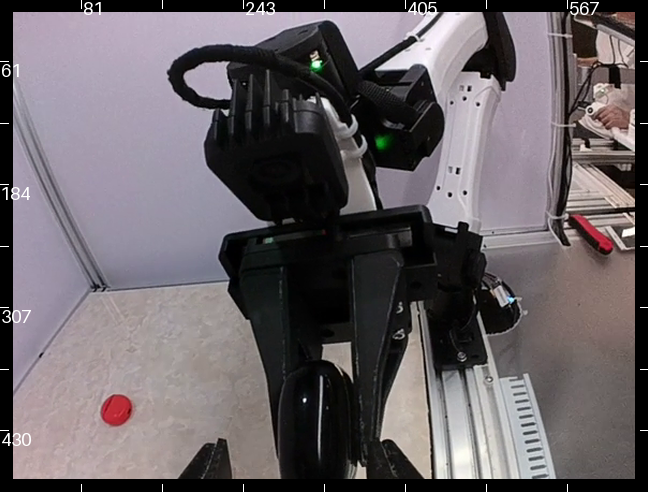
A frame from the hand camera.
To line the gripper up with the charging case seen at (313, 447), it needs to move 0.5 cm to the right.
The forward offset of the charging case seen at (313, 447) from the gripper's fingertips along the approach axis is 0.9 cm.
